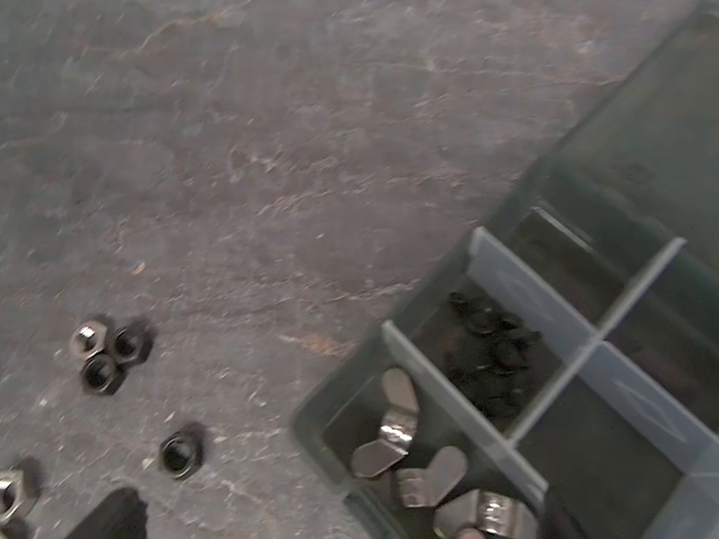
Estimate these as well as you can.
To grab the black screws near (489, 345), should the gripper move toward the left or right side of the image?
=> right
To centre the containers near (636, 292) in the next shot, should the wrist yaw right or left?
=> right
